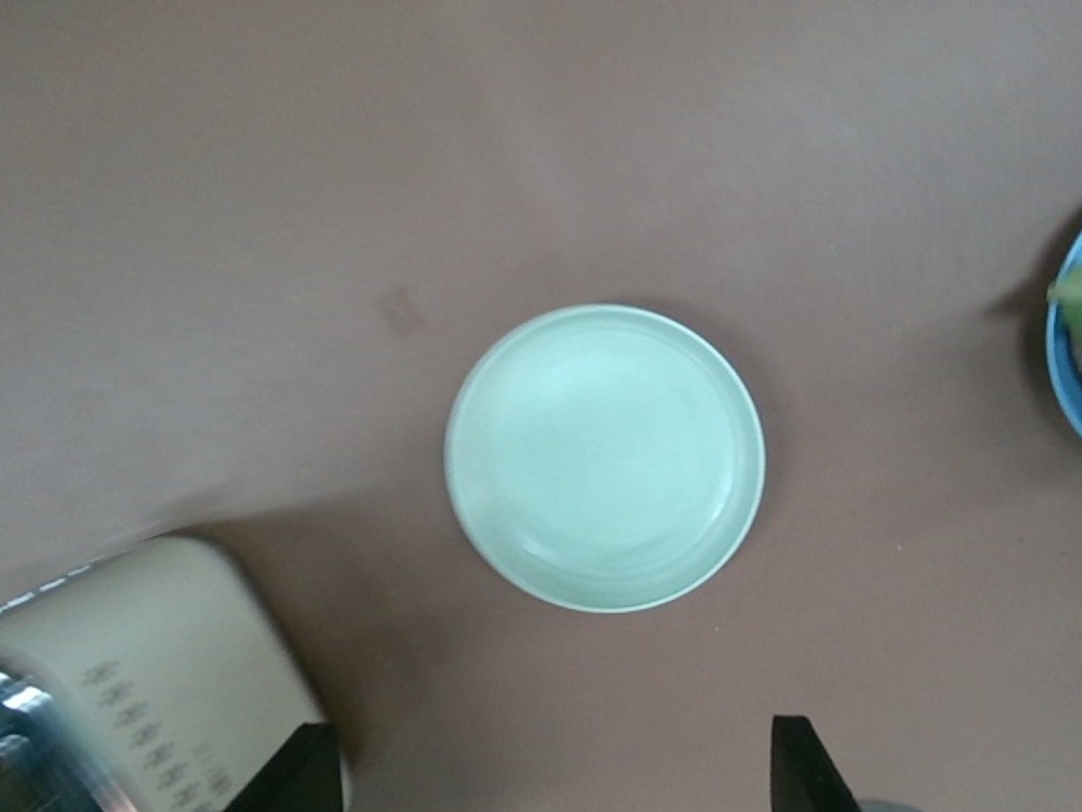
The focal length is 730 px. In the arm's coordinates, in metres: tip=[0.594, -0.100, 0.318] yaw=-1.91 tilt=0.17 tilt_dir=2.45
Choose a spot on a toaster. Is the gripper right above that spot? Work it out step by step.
Toaster: pixel (151, 696)
Going straight down, the gripper lands at: (618, 435)
Gap right in the image ~ -0.249 m
Gap up in the image ~ -0.112 m
Image right, in the arm's axes = (cos(yaw), sin(yaw)) = (cos(-1.91), sin(-1.91)) = (-0.333, -0.943)
Image up, in the arm's axes = (-sin(yaw), cos(yaw)) = (0.943, -0.333)
Move = gap right * image right + gap up * image up = -0.249 * (-0.333, -0.943) + (-0.112) * (0.943, -0.333) = (-0.023, 0.272) m
Target = tip + move = (0.594, -0.100) + (-0.023, 0.272) = (0.571, 0.172) m
Distance to move = sqrt((-0.023)**2 + 0.272**2) = 0.273 m
Lined up (within 0.02 m)? 0.273 >= 0.02, so no
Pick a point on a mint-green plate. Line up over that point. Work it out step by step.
Mint-green plate: pixel (605, 457)
Going straight down, the gripper lands at: (618, 435)
Gap right in the image ~ -0.009 m
Gap up in the image ~ -0.015 m
Image right, in the arm's axes = (cos(yaw), sin(yaw)) = (cos(-1.91), sin(-1.91)) = (-0.333, -0.943)
Image up, in the arm's axes = (-sin(yaw), cos(yaw)) = (0.943, -0.333)
Move = gap right * image right + gap up * image up = -0.009 * (-0.333, -0.943) + (-0.015) * (0.943, -0.333) = (-0.011, 0.013) m
Target = tip + move = (0.594, -0.100) + (-0.011, 0.013) = (0.583, -0.087) m
Distance to move = sqrt((-0.011)**2 + 0.013**2) = 0.017 m
Lined up already (within 0.02 m)? 0.017 < 0.02, so yes
